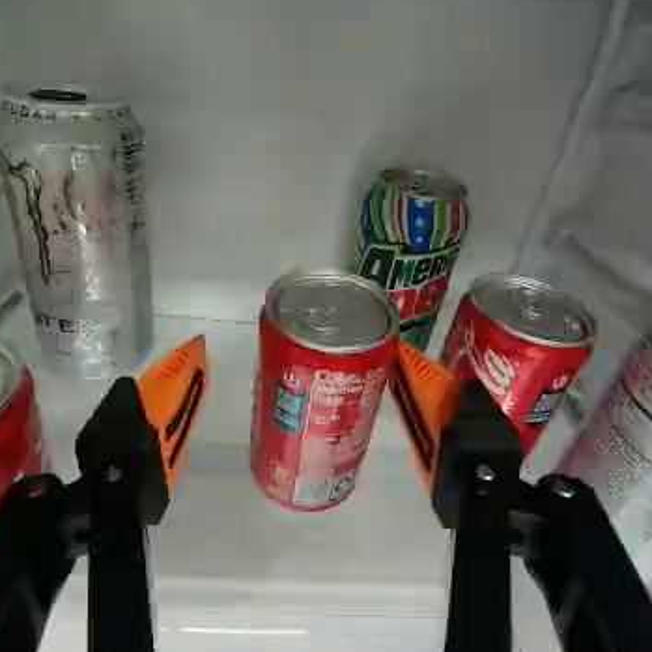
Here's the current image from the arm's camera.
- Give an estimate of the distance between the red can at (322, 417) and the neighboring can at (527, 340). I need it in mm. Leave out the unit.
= 89
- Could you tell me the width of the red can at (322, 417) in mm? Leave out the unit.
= 52
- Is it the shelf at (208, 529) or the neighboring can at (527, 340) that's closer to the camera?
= neighboring can
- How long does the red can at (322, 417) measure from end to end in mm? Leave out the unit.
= 110
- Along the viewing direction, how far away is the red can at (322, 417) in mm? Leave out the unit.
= 174
